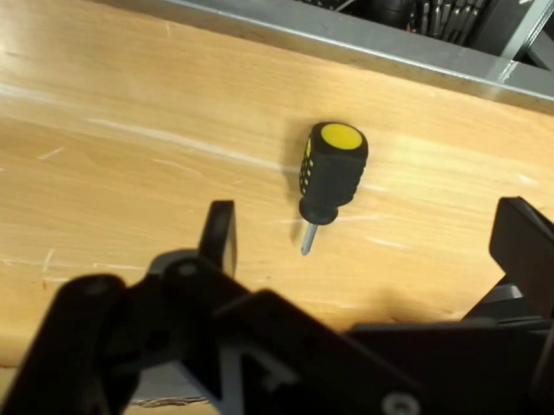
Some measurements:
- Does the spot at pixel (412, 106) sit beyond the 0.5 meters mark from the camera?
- Nope
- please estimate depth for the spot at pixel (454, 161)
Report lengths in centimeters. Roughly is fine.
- Approximately 26 centimeters
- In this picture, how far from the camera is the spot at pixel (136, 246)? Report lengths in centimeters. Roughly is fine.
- Approximately 31 centimeters
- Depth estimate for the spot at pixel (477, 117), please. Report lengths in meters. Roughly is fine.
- Approximately 0.24 meters
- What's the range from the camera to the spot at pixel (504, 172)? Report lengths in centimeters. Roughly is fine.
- Approximately 27 centimeters
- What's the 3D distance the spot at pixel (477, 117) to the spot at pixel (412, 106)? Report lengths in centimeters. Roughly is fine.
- Approximately 4 centimeters
